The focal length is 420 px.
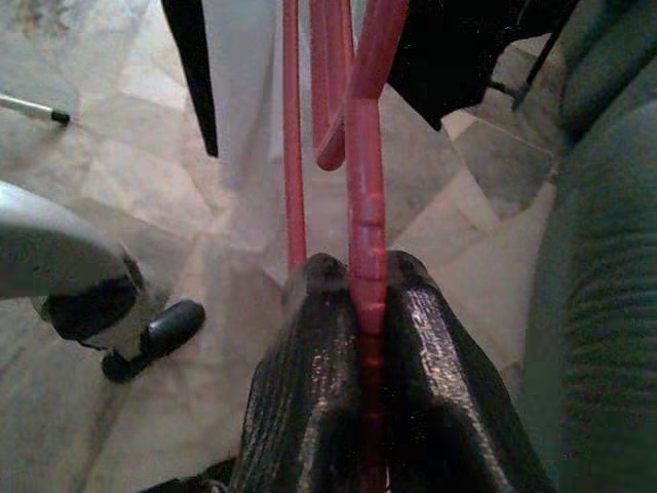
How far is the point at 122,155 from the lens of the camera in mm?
871

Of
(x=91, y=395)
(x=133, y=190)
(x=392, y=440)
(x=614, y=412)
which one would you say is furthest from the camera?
(x=133, y=190)

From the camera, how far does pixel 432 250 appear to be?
0.850m

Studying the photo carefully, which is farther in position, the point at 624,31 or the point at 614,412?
the point at 624,31

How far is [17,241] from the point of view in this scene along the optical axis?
0.282 m

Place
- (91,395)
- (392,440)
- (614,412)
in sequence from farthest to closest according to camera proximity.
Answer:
(91,395) > (614,412) > (392,440)

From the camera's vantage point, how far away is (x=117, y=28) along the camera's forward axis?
1.008 meters

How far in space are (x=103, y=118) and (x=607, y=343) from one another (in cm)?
98.5

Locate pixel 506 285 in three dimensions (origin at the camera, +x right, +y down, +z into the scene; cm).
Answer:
(35.2, 8.8, 83.5)

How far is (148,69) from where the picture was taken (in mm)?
967

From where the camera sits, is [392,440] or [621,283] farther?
[621,283]

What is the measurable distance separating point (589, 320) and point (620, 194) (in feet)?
0.553

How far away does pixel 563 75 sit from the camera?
1057 millimetres

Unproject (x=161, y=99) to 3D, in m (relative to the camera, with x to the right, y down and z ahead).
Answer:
(-0.378, -0.318, 0.937)

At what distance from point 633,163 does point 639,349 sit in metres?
0.252

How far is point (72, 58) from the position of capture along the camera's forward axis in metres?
0.960

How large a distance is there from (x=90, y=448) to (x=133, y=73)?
77.5 cm

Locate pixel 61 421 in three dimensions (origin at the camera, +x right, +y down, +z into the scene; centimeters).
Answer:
(-41.9, 28.1, 65.0)

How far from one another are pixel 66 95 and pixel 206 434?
780 millimetres

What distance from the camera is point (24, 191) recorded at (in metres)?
0.309

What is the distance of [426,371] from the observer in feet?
0.194

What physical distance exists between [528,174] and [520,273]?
238 millimetres

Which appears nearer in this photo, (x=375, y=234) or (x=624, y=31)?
(x=375, y=234)
